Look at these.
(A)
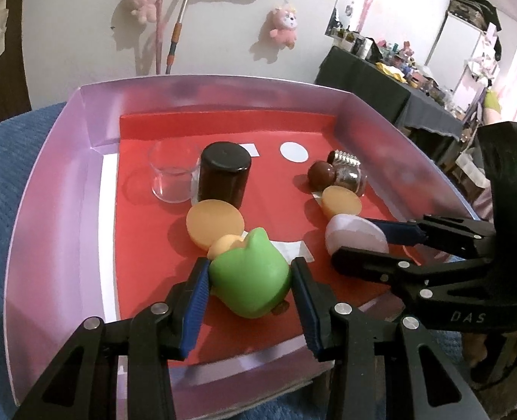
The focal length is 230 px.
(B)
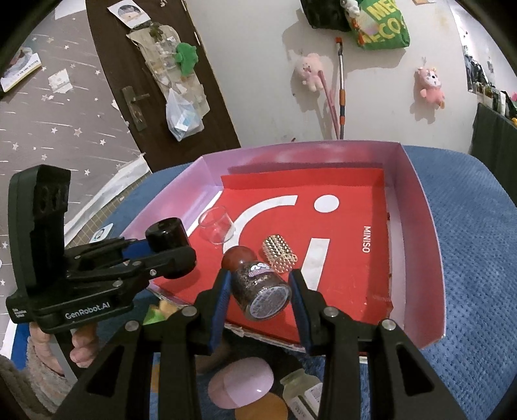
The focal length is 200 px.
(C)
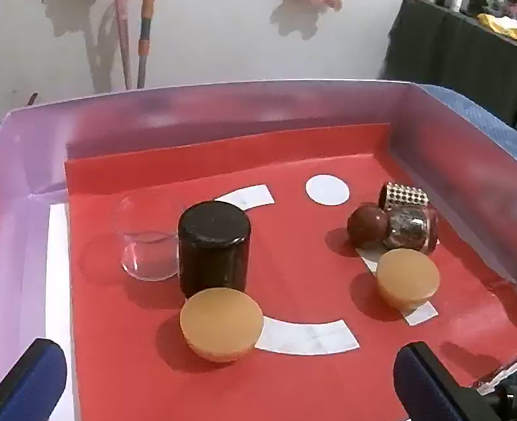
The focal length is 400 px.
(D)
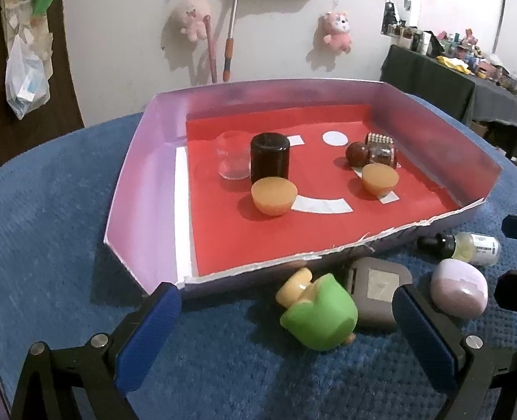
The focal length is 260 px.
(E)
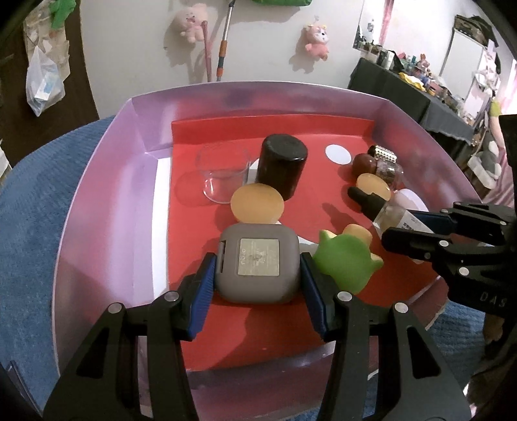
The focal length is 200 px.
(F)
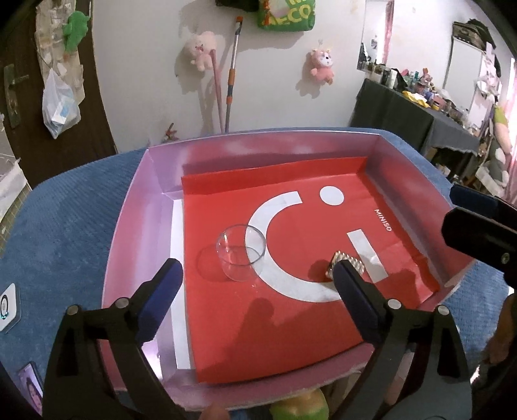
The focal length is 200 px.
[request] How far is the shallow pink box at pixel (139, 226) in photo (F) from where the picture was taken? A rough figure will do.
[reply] 6 inches
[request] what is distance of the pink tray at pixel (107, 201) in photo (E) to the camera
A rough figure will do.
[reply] 4 inches
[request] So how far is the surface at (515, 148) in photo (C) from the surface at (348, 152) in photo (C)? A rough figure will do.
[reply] 11 inches
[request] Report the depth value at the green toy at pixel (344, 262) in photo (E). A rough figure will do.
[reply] 4 inches
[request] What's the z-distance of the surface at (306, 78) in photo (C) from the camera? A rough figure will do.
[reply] 59 inches
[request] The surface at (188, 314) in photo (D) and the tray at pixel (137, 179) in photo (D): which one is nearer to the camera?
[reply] The surface at (188, 314) in photo (D)
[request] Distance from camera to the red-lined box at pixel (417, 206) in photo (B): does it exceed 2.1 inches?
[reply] Yep
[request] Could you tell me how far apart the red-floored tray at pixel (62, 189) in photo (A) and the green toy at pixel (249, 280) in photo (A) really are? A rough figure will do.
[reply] 5 inches
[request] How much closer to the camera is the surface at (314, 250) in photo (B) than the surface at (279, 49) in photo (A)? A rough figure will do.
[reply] 38 inches
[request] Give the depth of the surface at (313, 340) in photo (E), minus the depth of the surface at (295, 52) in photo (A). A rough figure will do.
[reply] -43 inches
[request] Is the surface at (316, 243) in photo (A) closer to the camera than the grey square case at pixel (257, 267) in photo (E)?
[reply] Nope
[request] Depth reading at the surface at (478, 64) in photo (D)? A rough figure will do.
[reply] 41 inches
